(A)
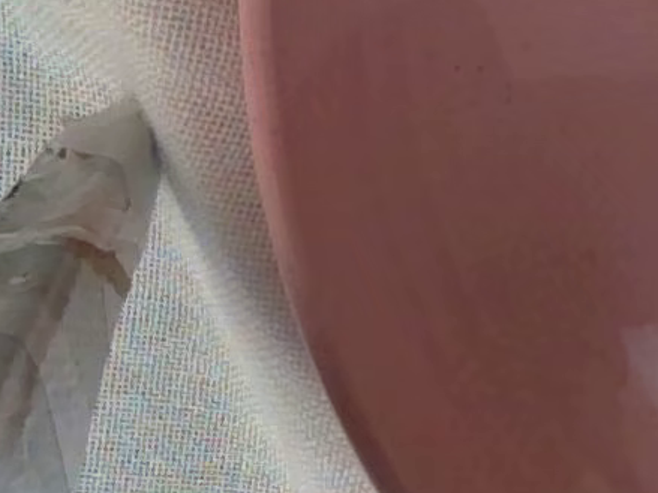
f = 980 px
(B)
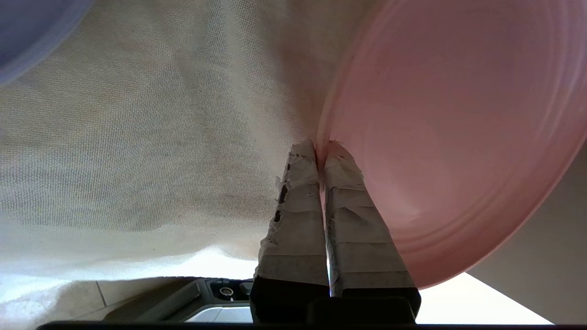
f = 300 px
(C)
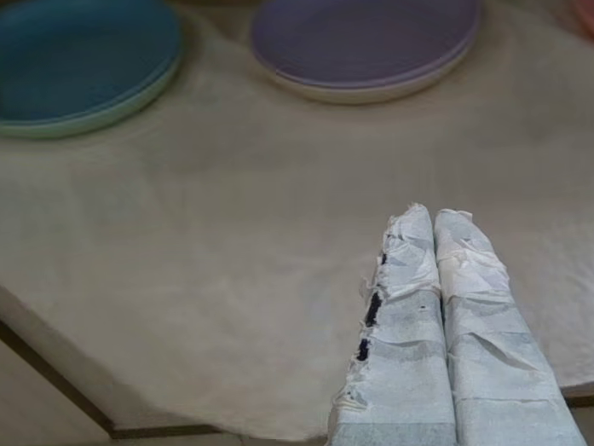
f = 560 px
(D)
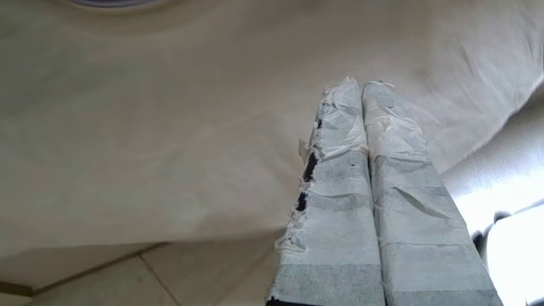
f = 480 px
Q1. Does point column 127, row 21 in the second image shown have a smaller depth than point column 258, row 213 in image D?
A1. Yes.

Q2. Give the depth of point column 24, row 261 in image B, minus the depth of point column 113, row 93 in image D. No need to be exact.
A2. -28 cm.

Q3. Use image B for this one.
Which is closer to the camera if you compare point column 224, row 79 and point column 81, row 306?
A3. Point column 224, row 79.

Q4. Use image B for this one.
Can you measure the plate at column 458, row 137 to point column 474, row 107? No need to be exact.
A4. Approximately 2 cm.

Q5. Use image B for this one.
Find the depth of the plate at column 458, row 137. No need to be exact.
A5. Approximately 20 cm.

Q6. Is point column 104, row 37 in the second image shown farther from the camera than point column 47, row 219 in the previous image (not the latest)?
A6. No.

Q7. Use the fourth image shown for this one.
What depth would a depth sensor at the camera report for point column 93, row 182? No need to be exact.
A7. Approximately 45 cm.

